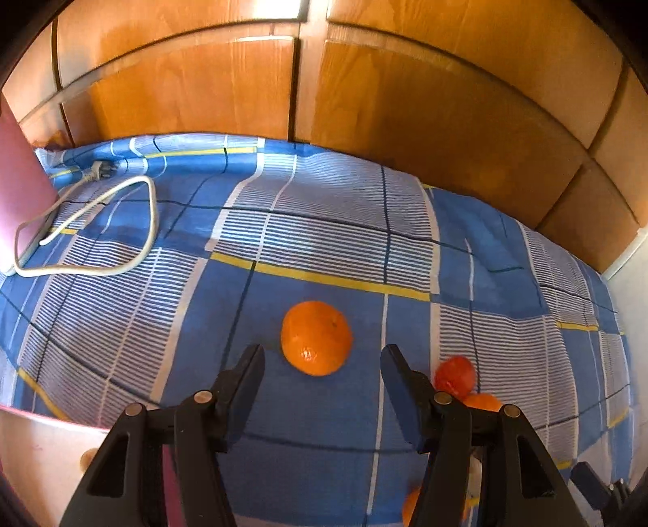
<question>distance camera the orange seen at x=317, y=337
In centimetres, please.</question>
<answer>12.1cm.</answer>
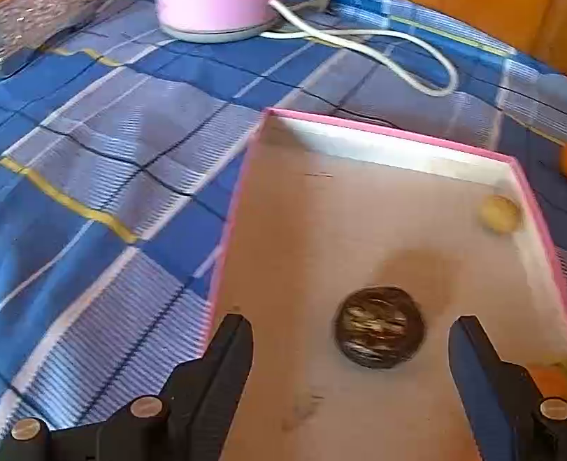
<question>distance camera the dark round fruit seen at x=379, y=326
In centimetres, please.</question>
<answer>18.8cm.</answer>
